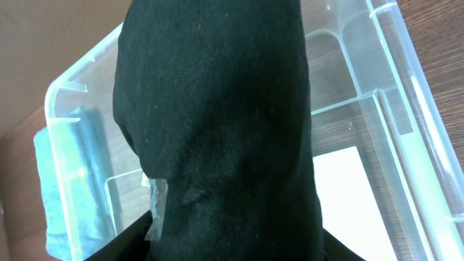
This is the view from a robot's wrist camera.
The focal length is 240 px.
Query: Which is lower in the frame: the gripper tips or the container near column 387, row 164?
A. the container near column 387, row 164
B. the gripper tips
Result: B.
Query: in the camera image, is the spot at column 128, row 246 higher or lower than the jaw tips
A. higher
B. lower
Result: B.
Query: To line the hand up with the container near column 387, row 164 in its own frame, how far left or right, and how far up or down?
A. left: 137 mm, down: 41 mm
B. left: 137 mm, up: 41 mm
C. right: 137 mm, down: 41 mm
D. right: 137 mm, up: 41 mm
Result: C.
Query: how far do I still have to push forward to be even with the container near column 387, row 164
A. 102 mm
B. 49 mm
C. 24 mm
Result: A.
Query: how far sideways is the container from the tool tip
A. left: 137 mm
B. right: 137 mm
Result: B.
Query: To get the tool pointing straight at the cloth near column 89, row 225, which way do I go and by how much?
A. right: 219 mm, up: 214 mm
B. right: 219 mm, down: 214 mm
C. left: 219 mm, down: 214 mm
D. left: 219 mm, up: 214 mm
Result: C.
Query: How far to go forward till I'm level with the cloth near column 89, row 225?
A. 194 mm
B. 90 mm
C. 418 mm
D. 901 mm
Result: A.
